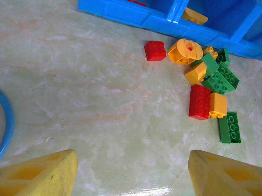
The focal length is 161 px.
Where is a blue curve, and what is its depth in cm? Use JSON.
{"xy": [7, 122], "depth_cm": 19.8}
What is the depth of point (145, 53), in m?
0.307
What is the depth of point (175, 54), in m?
0.321
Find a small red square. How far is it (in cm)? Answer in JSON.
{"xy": [155, 51], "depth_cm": 28.8}
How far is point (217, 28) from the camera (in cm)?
35.6
